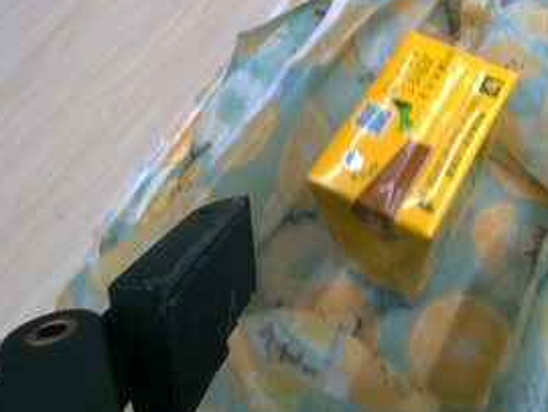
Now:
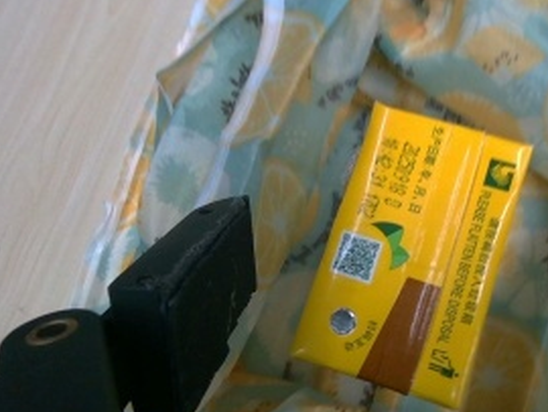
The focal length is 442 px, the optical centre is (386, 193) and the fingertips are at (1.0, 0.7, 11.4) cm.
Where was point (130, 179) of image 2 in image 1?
[186, 125]
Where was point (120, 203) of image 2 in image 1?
[172, 144]
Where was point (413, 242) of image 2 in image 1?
[418, 116]
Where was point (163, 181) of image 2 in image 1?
[222, 106]
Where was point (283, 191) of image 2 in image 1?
[316, 131]
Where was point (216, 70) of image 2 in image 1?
[284, 41]
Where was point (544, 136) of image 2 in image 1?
[539, 135]
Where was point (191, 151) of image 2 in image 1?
[250, 90]
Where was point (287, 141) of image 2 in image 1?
[328, 95]
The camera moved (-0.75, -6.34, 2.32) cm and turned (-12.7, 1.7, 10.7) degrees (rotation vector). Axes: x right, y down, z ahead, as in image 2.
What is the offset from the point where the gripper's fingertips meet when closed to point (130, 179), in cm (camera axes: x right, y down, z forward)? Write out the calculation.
In image 1: (186, 125)
Lens distortion: small
With the camera's turn undone = (186, 125) rotated by (12.7, -1.7, -10.7) degrees = (140, 62)
Disparity in y = 62 - 179 = -117 px
Pixels from centre = 62 - 193 = -131 px
Depth = (focal length · move down - pixels from centre · move ahead) / disparity = (442 · (-6.34) - (-131) · 2.32) / (-117) = (-2802.28 - (-303.92)) / (-117) = -2498.36 / (-117) = 21.4 cm
Right of the camera = (x - centre x) · depth / focal length = (130 - 386) · 21.4 / 442 = -12.4 cm
Down from the camera = (y - centre y) · depth / focal length = (179 - 193) · 21.4 / 442 = -0.7 cm
Offset = (right, down, depth) - fingertips = (-12.4, -0.7, 21.4) - (1.0, 0.7, 11.4) = (-13.4, -1.4, 10.0) cm
Between the fingers? no
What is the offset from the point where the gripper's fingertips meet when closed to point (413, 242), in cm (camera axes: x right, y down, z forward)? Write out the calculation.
In image 1: (418, 116)
Lens distortion: small
With the camera's turn undone = (418, 116) rotated by (12.7, -1.7, -10.7) degrees = (381, 6)
Disparity in y = 6 - 242 = -236 px
Pixels from centre = 6 - 193 = -187 px
Depth = (focal length · move down - pixels from centre · move ahead) / disparity = (442 · (-6.34) - (-187) · 2.32) / (-236) = (-2802.28 - (-433.84)) / (-236) = -2368.44 / (-236) = 10.0 cm
Right of the camera = (x - centre x) · depth / focal length = (413 - 386) · 10.0 / 442 = 0.6 cm
Down from the camera = (y - centre y) · depth / focal length = (242 - 193) · 10.0 / 442 = 1.1 cm
Offset = (right, down, depth) - fingertips = (0.6, 1.1, 10.0) - (1.0, 0.7, 11.4) = (-0.4, 0.4, -1.4) cm
Between the fingers? yes
